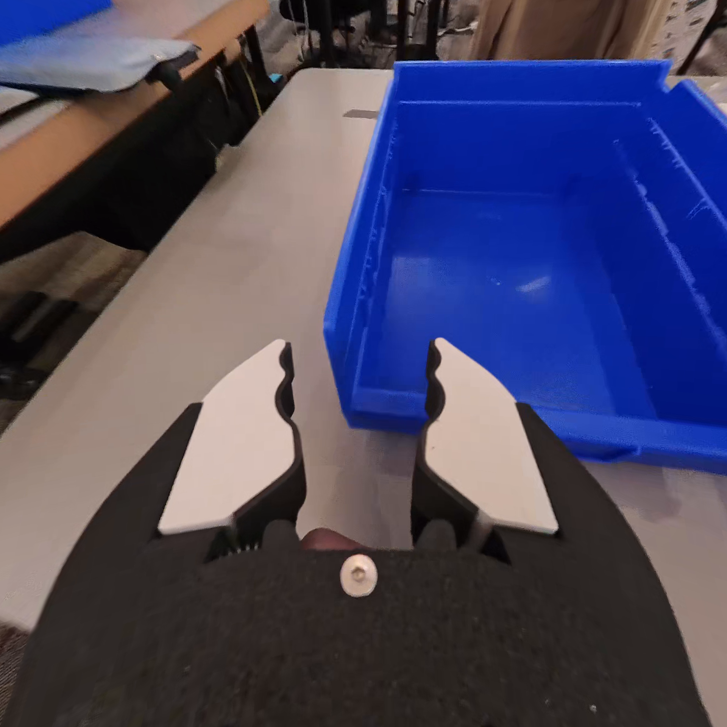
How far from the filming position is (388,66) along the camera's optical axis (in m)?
2.29

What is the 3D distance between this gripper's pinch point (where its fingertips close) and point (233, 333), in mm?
149

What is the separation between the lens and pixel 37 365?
44.10 inches

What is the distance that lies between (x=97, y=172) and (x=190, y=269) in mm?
133

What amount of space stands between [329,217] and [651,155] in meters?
0.27

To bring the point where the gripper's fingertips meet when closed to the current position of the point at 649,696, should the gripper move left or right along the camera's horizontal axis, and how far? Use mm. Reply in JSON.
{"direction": "right", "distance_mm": 39}

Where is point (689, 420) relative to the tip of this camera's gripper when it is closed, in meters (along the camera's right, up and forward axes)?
(0.191, -0.042, 0.034)

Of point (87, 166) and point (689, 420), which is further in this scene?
point (87, 166)

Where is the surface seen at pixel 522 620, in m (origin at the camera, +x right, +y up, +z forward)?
(0.023, -0.037, 0.044)

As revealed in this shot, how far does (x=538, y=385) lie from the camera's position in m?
0.21

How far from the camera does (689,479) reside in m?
0.18

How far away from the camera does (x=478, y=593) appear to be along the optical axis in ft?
0.15

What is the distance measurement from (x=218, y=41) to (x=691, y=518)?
2.150ft

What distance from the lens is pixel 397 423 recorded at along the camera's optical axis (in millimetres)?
163

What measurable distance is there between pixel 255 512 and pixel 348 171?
1.299ft

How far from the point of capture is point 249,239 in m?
0.31

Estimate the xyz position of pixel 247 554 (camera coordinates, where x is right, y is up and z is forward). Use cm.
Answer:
(-2.0, -3.2, 5.1)

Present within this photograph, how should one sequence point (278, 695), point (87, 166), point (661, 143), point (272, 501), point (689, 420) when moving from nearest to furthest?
1. point (278, 695)
2. point (272, 501)
3. point (689, 420)
4. point (661, 143)
5. point (87, 166)

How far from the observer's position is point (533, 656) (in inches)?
1.61

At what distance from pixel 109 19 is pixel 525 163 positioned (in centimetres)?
54.2

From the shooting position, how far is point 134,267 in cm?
136.3

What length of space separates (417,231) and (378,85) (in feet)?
1.21

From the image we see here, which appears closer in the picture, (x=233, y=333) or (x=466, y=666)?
(x=466, y=666)

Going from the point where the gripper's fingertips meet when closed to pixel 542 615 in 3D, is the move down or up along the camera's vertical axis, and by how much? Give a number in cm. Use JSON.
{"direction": "down", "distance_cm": 4.6}

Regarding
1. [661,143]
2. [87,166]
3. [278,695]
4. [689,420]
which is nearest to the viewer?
[278,695]

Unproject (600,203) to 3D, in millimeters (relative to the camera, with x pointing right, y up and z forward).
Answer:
(216, 146, 277)
